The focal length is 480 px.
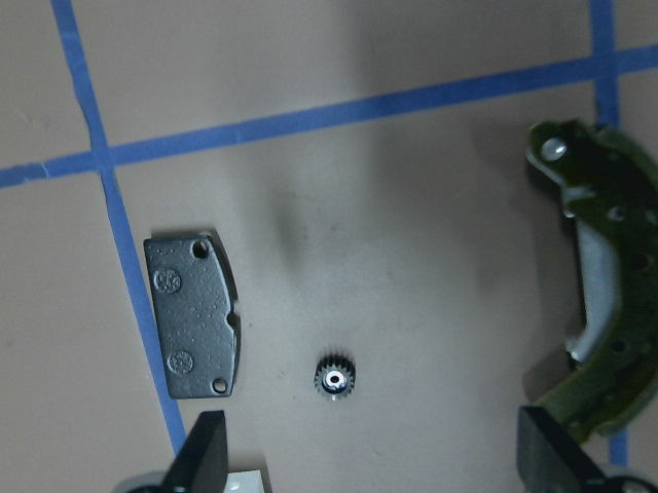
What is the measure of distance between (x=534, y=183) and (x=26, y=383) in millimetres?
295

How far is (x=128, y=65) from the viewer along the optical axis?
0.748 ft

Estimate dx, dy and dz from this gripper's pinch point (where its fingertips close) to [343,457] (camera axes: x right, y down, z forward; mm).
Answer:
(-6, 61, 110)

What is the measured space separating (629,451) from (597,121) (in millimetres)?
177

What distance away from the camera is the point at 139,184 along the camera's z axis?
241 mm

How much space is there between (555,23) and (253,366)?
22.2cm

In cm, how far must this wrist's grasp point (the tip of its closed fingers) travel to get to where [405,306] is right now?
9.3

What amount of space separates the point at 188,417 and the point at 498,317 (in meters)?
0.179

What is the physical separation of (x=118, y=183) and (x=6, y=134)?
0.203 ft

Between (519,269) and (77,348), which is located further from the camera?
(77,348)

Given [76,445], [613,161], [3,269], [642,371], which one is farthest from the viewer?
[76,445]

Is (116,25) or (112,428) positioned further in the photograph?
(112,428)

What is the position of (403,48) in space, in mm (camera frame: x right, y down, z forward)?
(33, -91, 217)

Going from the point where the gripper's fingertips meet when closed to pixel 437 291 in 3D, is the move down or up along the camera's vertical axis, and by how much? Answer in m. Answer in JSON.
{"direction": "up", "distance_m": 0.036}

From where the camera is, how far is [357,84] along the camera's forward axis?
8.74 inches

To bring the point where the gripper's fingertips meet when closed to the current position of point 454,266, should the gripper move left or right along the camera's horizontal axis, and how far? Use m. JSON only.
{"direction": "right", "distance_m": 0.049}

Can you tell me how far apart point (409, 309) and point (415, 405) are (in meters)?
0.055

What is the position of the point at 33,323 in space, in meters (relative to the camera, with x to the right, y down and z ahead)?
(-0.165, 0.041, 0.263)

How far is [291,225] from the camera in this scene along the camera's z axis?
240 millimetres

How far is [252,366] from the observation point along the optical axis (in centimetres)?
26.0

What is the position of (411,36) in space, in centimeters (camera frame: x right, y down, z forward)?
(3.6, -9.6, 21.5)

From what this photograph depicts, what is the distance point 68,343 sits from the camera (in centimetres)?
26.4

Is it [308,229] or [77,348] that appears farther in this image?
[77,348]

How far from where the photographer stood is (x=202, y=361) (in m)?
0.251

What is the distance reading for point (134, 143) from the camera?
0.775 ft

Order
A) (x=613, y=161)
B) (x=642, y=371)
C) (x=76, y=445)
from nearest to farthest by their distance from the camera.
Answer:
(x=613, y=161) → (x=642, y=371) → (x=76, y=445)

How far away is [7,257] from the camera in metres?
0.255
